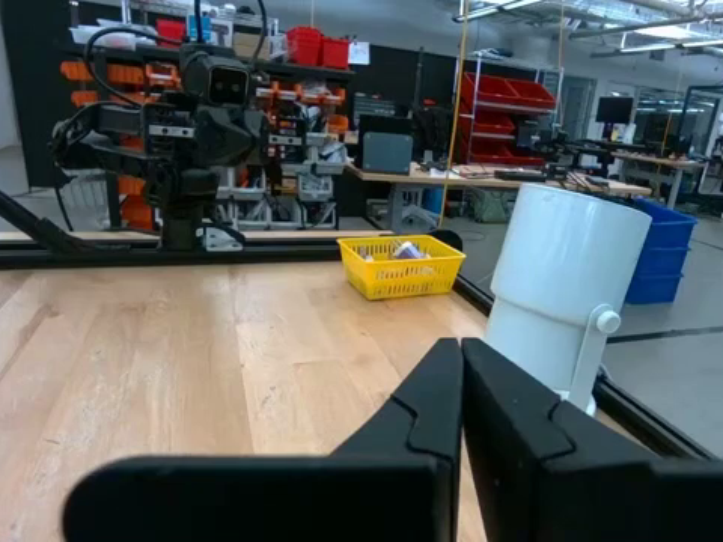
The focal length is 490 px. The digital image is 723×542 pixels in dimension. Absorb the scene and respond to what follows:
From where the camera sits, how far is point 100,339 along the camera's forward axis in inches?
20.22

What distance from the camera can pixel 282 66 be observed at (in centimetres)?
217.5

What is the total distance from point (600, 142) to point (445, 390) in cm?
515.6

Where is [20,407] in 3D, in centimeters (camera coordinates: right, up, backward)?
(-26.2, -10.5, -40.1)

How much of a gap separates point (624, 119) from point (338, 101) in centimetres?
355.2

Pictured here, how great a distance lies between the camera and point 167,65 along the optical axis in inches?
91.23

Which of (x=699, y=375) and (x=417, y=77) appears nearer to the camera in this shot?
(x=699, y=375)

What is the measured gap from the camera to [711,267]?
3.869 metres

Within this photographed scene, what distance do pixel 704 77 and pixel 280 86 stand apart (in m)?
4.746

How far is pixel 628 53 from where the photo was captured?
4679 mm

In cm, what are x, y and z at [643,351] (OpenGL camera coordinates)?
(144.5, -41.3, -236.6)

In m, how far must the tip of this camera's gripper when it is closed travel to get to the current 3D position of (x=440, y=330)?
0.478

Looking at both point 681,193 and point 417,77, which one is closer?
point 417,77

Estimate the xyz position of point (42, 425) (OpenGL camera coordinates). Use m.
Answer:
(-0.234, -0.114, -0.383)

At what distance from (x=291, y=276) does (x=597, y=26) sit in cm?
530.2

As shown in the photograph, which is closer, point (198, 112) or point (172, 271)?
point (198, 112)

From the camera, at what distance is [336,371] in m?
0.479

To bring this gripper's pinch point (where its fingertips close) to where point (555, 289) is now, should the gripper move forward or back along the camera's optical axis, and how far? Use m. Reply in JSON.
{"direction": "forward", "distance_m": 0.248}

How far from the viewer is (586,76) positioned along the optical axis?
4802 mm

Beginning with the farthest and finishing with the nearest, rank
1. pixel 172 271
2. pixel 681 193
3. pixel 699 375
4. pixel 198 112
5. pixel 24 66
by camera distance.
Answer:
1. pixel 681 193
2. pixel 24 66
3. pixel 699 375
4. pixel 172 271
5. pixel 198 112

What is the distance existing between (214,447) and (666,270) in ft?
10.810

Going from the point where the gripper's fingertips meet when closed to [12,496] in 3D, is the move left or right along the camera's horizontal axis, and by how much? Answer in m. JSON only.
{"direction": "left", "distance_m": 0.233}

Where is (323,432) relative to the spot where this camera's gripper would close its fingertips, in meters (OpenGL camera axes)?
(-0.051, -0.108, -0.281)

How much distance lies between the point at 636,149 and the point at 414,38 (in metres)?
2.392

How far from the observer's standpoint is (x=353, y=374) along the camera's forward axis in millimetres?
474

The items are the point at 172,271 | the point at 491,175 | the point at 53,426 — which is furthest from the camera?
the point at 491,175

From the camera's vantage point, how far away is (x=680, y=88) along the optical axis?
4764 millimetres
